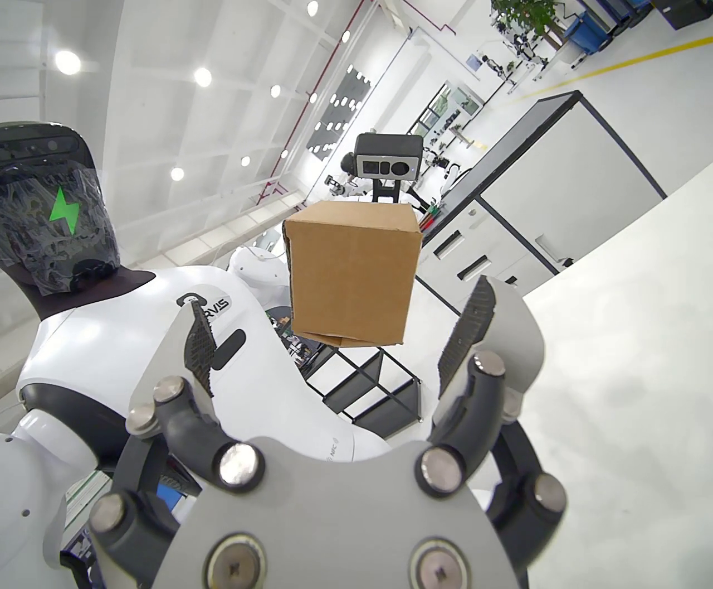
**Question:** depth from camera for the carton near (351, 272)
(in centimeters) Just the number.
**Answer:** 16

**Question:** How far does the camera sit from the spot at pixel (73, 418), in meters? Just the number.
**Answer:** 0.26

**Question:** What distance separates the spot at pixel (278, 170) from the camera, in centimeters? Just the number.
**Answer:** 702

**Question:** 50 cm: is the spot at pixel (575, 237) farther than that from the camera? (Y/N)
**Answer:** Y

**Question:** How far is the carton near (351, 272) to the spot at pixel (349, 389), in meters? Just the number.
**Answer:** 1.91

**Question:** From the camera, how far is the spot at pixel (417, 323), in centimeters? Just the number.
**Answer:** 295

